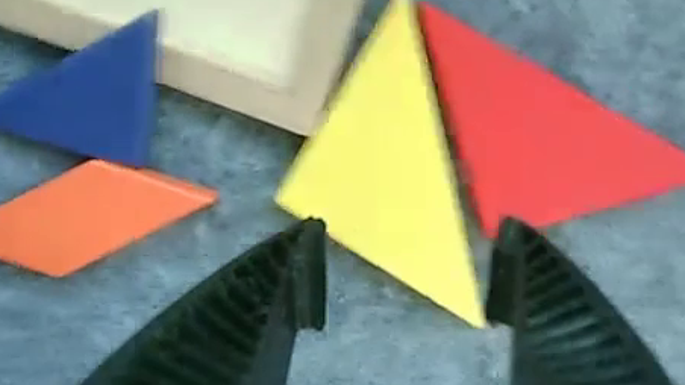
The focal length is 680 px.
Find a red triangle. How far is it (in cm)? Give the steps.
Location: (550, 156)
Endpoints: (486, 232), (571, 87)
Size in pixels = sqrt((571 - 486)**2 + (232 - 87)**2) = 168 px
Physical size ~ 4.7 cm
Depth = focal length * physical size / size in pixels = 680 * 4.7 / 168 = 19.0 cm
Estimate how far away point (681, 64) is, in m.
0.195
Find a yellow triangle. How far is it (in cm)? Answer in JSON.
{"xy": [372, 175], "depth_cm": 18.8}
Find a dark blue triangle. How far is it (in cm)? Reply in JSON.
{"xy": [88, 106], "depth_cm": 17.9}
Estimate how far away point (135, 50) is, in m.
0.171
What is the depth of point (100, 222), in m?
0.185
